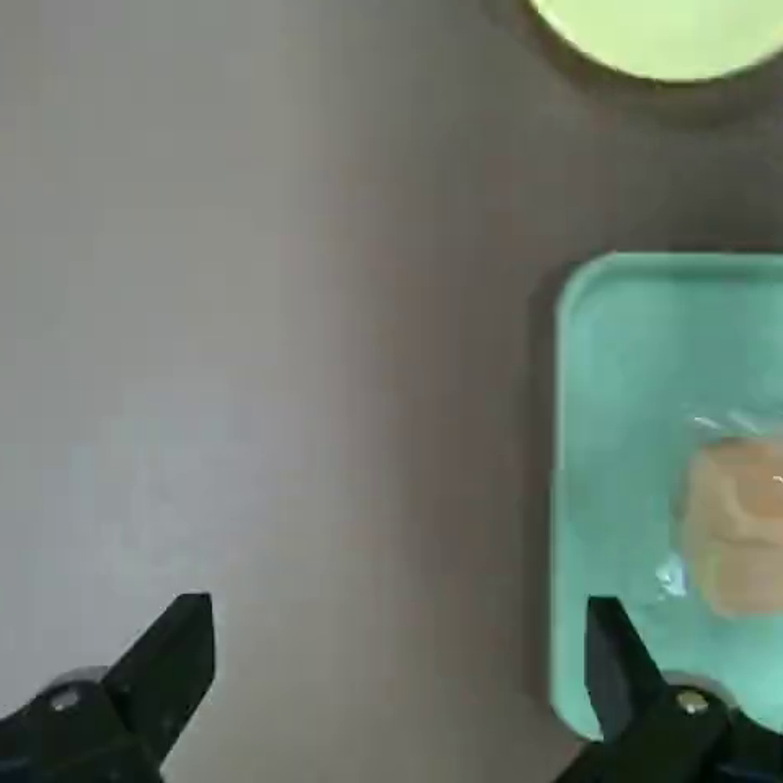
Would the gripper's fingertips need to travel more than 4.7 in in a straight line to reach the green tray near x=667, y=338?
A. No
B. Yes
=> B
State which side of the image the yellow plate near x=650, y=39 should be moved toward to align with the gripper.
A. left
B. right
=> A
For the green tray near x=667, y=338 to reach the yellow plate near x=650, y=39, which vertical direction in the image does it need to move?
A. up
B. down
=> A
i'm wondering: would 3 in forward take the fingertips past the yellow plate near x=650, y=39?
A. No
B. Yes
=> A
